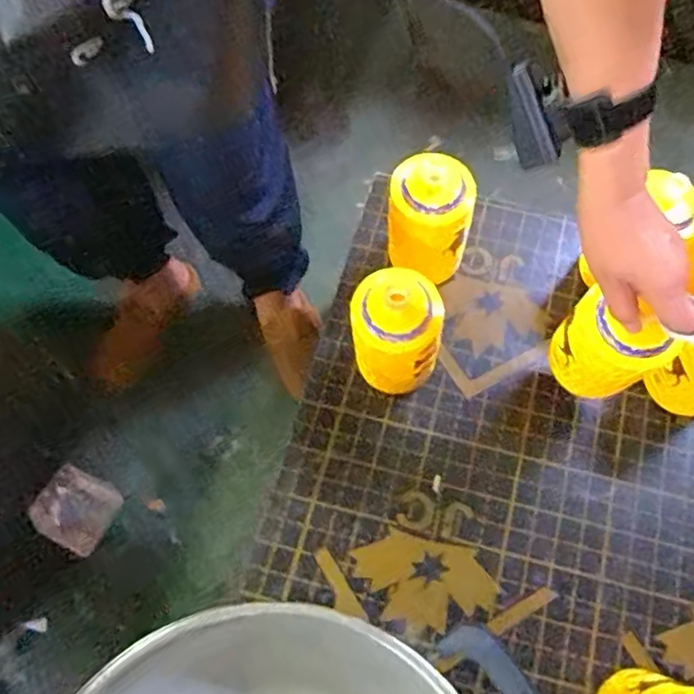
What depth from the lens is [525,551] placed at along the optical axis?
0.657 meters

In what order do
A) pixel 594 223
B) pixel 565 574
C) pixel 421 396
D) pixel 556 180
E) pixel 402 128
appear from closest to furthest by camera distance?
pixel 594 223 → pixel 565 574 → pixel 421 396 → pixel 556 180 → pixel 402 128

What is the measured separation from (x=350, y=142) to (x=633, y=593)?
102.6 cm

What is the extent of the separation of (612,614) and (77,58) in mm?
705

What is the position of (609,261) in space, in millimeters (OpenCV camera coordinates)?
(202, -66, 459)

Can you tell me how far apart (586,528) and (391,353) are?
30.0 centimetres

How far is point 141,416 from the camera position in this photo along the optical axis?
1074mm

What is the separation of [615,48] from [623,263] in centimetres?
16.5

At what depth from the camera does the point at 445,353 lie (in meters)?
0.737

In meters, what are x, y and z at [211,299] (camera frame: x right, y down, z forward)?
(-0.245, -0.088, 1.164)

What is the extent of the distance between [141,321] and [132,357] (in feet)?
0.205

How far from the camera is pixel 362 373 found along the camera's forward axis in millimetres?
710

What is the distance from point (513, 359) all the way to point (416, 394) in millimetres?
128

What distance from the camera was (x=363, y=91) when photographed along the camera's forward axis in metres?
1.317

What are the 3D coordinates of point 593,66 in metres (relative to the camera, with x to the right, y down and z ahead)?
(0.152, -0.172, 0.364)

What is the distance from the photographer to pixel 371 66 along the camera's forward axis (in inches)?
51.41

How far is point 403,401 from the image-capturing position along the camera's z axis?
722 mm

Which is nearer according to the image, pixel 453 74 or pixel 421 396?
pixel 421 396

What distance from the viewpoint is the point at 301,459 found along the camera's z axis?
0.712 m

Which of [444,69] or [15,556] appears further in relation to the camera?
[444,69]

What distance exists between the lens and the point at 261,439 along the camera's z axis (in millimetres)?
1058

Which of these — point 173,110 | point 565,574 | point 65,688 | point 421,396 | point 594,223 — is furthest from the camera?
point 65,688

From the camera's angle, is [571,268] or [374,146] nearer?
[571,268]
